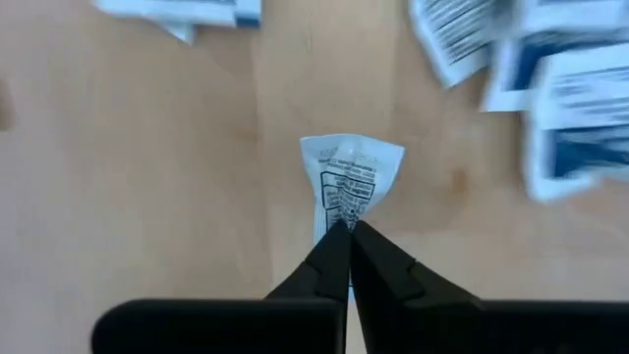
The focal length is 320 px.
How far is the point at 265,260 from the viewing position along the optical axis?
132 millimetres

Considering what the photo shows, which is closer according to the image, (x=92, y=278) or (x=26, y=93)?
(x=26, y=93)

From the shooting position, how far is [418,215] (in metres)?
0.122

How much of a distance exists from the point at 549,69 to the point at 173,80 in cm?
12.2

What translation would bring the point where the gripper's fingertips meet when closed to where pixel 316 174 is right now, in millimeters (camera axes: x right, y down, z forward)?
(-10, -20, 5)

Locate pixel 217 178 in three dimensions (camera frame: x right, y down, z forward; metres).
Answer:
(-0.037, 0.000, 0.121)

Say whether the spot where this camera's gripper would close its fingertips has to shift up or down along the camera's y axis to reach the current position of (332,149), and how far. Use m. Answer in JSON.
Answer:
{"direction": "up", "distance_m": 0.029}

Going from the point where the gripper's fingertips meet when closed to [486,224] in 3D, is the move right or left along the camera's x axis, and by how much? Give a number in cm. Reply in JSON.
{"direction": "right", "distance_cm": 5.5}

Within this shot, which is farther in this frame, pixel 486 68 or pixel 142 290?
pixel 142 290

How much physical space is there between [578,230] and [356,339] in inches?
3.98

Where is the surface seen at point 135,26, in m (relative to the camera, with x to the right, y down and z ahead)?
(-0.059, -0.050, 0.104)

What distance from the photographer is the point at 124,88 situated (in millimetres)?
111

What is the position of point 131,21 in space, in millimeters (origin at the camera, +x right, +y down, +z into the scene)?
(-60, -52, 103)

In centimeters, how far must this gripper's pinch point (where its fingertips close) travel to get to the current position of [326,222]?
0.9

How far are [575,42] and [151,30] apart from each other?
132 millimetres

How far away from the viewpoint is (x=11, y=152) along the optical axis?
0.400 ft

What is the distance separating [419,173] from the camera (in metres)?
0.116

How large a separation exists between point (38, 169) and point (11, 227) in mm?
33

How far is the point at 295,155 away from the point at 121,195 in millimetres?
72

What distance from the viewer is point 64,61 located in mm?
109

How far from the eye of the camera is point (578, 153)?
10.7cm

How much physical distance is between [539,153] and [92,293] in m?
0.191

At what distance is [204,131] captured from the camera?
0.115 metres

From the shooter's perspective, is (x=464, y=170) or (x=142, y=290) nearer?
(x=464, y=170)

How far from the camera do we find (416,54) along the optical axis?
4.03 inches
